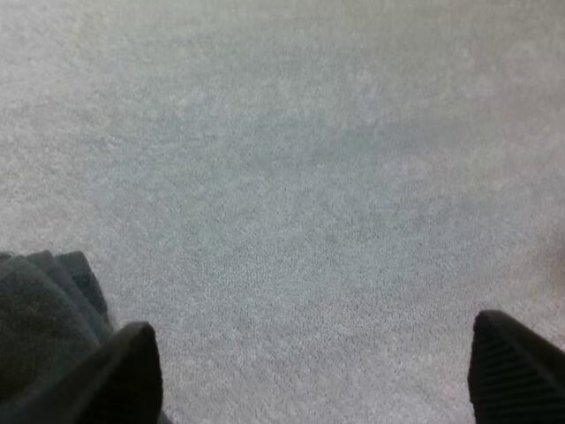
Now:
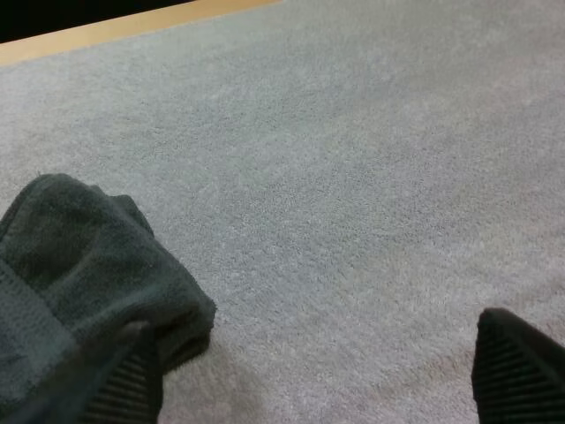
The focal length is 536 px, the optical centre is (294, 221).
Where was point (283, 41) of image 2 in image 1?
[268, 33]
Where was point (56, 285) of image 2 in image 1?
[5, 404]
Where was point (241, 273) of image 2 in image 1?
[197, 361]
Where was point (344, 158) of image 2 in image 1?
[316, 224]
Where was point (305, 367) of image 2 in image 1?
out of view
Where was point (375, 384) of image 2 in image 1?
out of view
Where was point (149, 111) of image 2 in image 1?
[105, 108]
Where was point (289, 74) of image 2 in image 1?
[270, 88]
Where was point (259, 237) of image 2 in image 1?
[219, 316]
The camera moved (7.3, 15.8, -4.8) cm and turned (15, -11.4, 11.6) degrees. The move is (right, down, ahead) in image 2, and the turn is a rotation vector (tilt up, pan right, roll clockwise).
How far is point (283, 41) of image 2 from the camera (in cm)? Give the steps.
Same point in image 1: (268, 33)
Lens distortion: small
Corrected for the turn = (268, 33) rotated by (-15, 11.4, -11.6) degrees = (352, 177)
Disparity in y = 177 − 41 = 136 px
Pixels from centre = 177 − 221 = -44 px
Depth = (focal length × move down − pixels from centre × move ahead) / disparity = (536 × 15.8 − (-44) × (-4.8)) / 136 = (8468.8 − 211.2) / 136 = 8257.6 / 136 = 60.7 cm
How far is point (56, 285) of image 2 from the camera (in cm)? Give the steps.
Same point in image 1: (5, 404)
Lens distortion: small
Corrected for the turn = (5, 404) rotated by (-15, 11.4, -11.6) degrees = (158, 607)
Disparity in y = 607 − 285 = 322 px
Pixels from centre = 607 − 221 = 386 px
Depth = (focal length × move down − pixels from centre × move ahead) / disparity = (536 × 15.8 − 386 × (-4.8)) / 322 = (8468.8 − (-1852.8)) / 322 = 10321.6 / 322 = 32.1 cm
